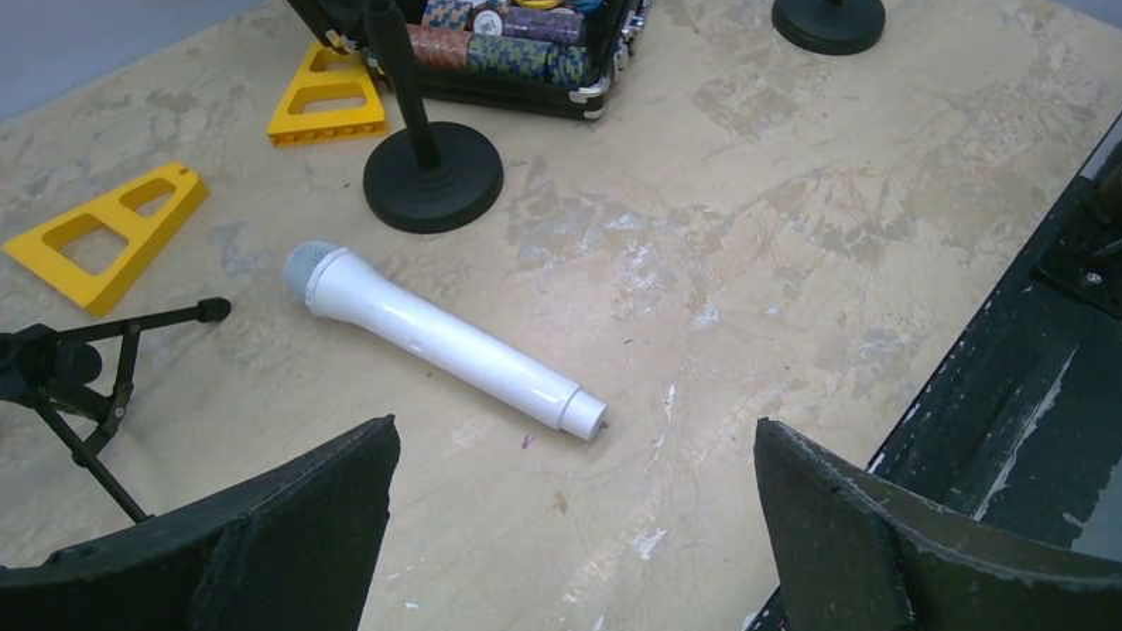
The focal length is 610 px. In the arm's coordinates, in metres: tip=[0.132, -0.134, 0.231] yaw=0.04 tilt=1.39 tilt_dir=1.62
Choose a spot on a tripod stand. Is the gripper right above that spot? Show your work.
Tripod stand: at (51, 363)
Spot straight below the gripper: (593, 582)
Offset right in the image ~ -0.277 m
Offset up in the image ~ 0.087 m
Image right, in the arm's axes = (cos(yaw), sin(yaw)) = (cos(0.04), sin(0.04)) = (0.999, 0.040)
Image up, in the arm's axes = (-sin(yaw), cos(yaw)) = (-0.040, 0.999)
Move = offset right * image right + offset up * image up = -0.277 * (0.999, 0.040) + 0.087 * (-0.040, 0.999) = (-0.280, 0.076) m
Goal = tip + move = (0.132, -0.134) + (-0.280, 0.076) = (-0.148, -0.058) m
Distance to move = sqrt((-0.280)**2 + 0.076**2) = 0.290 m
Lined up (within 0.02 m)? 0.290 >= 0.02, so no
